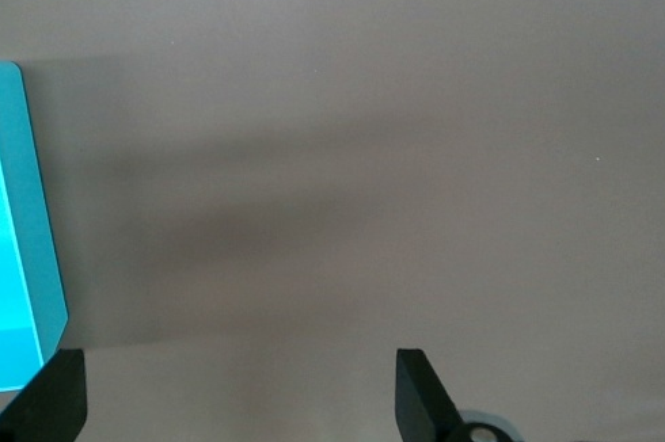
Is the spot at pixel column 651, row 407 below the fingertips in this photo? Yes.
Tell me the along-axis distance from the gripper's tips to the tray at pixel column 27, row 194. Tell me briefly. 358 millimetres from the fingertips.
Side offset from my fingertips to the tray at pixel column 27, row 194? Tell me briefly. It's 237 millimetres left.
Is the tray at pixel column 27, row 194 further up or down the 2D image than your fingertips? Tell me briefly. The tray at pixel column 27, row 194 is further up in the 2D image.
